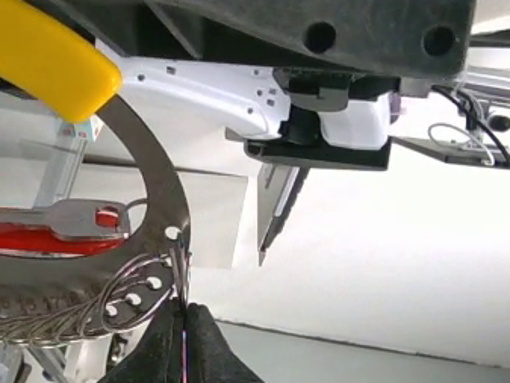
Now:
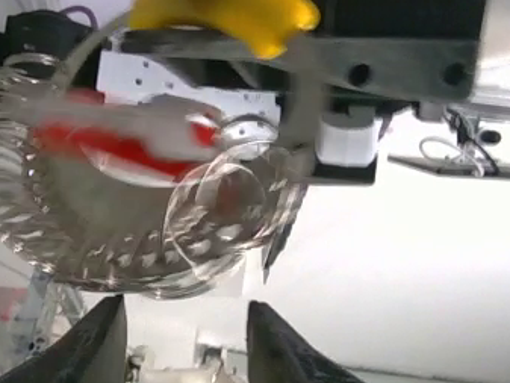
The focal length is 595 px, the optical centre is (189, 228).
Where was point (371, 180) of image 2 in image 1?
[382, 166]
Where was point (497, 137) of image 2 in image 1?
[507, 123]
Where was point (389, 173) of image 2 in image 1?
[389, 152]
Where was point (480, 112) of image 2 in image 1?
[491, 97]
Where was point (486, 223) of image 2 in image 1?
[482, 206]
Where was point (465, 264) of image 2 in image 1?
[458, 246]
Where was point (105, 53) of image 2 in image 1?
hidden
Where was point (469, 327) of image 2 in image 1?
[457, 308]
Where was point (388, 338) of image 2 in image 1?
[374, 315]
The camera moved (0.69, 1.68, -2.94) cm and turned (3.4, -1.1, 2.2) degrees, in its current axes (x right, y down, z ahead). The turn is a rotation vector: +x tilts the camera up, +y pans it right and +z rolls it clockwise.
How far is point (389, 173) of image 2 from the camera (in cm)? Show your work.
In image 1: (389, 152)
Lens distortion: small
Without the rotation = (389, 152) rotated by (-3.4, 1.1, -2.2) degrees = (398, 179)
Disparity in x = 398 - 389 = 9 px, too small to triangulate
Estimated depth ~ 128.2 cm
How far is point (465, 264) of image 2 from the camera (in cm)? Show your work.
In image 1: (458, 246)
Lens distortion: small
Without the rotation = (458, 246) rotated by (-3.4, 1.1, -2.2) degrees = (474, 271)
Disparity in x = 474 - 465 = 9 px, too small to triangulate
Estimated depth ~ 159.2 cm
